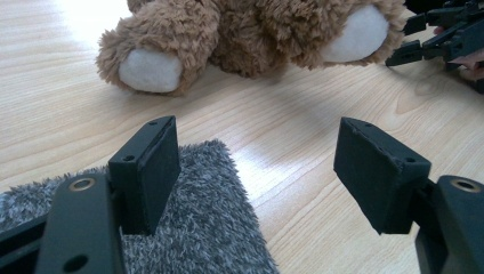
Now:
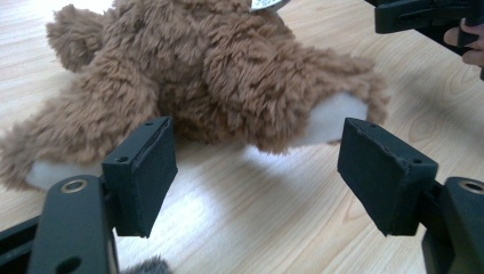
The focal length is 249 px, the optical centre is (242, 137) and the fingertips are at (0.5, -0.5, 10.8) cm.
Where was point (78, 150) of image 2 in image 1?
[167, 41]
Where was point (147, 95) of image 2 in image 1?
[214, 15]
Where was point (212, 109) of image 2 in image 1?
[259, 38]
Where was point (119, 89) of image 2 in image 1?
[195, 5]
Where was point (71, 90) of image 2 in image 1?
[160, 1]
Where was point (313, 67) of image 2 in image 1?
out of view
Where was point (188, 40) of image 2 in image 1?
out of view
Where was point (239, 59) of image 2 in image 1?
out of view
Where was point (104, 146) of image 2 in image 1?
[185, 42]
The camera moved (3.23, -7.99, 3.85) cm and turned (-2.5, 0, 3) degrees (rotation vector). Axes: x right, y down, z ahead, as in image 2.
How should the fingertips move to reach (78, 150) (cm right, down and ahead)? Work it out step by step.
In image 1: (167, 41)
Lens distortion: small
With the camera's turn undone = (167, 41) rotated by (2.5, 0, -3) degrees = (160, 32)
Disparity in y = 32 - 150 = -118 px
Pixels from centre = 32 - 137 = -105 px
Depth = (focal length * move down - pixels from centre * move ahead) / disparity = (249 * (-7.99) - (-105) * 3.85) / (-118) = (-1989.51 - (-404.25)) / (-118) = -1585.26 / (-118) = 13.4 cm
Right of the camera = (x - centre x) * depth / focal length = (78 - 242) * 13.4 / 249 = -8.8 cm
Down from the camera = (y - centre y) * depth / focal length = (150 - 137) * 13.4 / 249 = 0.7 cm
From the fingertips = (right, down, depth) - fingertips = (-8.8, 0.7, 13.4) - (0.5, -0.5, 10.8) = (-9.3, 1.2, 2.6) cm
Would closing now pinch that exact spot? no
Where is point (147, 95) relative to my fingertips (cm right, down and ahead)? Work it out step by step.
In image 1: (214, 15)
Lens distortion: small
With the camera's turn undone = (214, 15) rotated by (2.5, 0, -3) degrees = (207, 3)
Disparity in y = 3 - 95 = -92 px
Pixels from centre = 3 - 137 = -134 px
Depth = (focal length * move down - pixels from centre * move ahead) / disparity = (249 * (-7.99) - (-134) * 3.85) / (-92) = (-1989.51 - (-515.9)) / (-92) = -1473.61 / (-92) = 16.0 cm
Right of the camera = (x - centre x) * depth / focal length = (147 - 242) * 16.0 / 249 = -6.1 cm
Down from the camera = (y - centre y) * depth / focal length = (95 - 137) * 16.0 / 249 = -2.7 cm
From the fingertips = (right, down, depth) - fingertips = (-6.1, -2.7, 16.0) - (0.5, -0.5, 10.8) = (-6.6, -2.2, 5.2) cm
Would closing now pinch that exact spot? no
